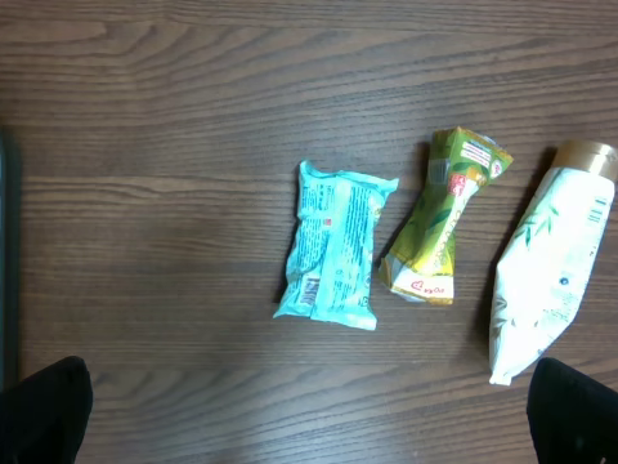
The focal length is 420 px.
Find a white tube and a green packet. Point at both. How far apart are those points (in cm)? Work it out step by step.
White tube: at (546, 263), depth ≈ 33.3 cm
Green packet: at (469, 160), depth ≈ 29.5 cm
Difference in the image plane ≈ 10.8 cm
Depth difference = 33.3 - 29.5 = 3.8 cm
Total distance = sqrt(difference in the image plane^2 + depth difference^2) = sqrt(10.8^2 + 3.8^2) = 11.4 cm
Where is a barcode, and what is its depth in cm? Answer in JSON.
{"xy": [310, 285], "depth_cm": 33.0}
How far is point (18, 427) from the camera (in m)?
0.07
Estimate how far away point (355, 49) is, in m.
0.35
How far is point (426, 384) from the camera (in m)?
0.37
